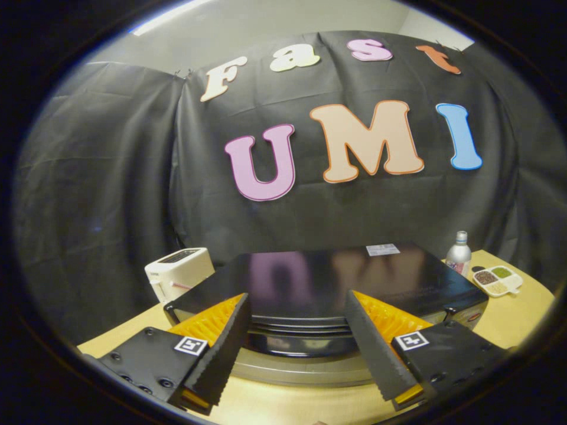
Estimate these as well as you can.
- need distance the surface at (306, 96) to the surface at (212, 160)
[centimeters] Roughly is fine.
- around 48 centimeters
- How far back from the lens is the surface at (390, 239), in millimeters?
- around 567 millimeters
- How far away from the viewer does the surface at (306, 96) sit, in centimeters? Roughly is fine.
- around 61 centimeters
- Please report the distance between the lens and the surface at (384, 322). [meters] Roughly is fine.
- around 0.08 meters
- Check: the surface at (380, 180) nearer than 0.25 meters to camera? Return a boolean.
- false
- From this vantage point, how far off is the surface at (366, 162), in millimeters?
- around 564 millimeters
